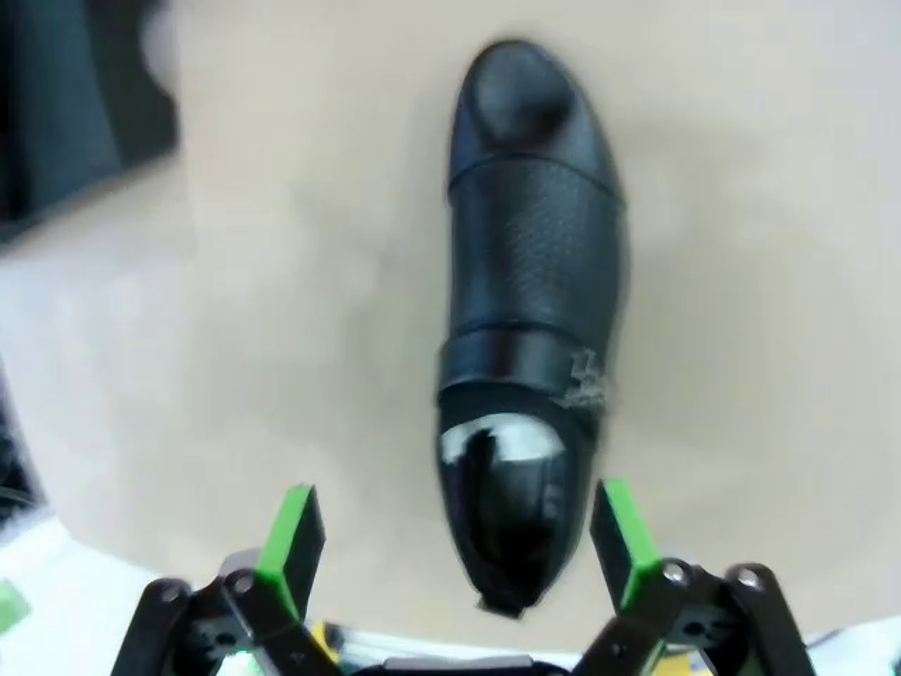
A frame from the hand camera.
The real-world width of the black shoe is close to 0.074m.
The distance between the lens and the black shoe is 0.211m.
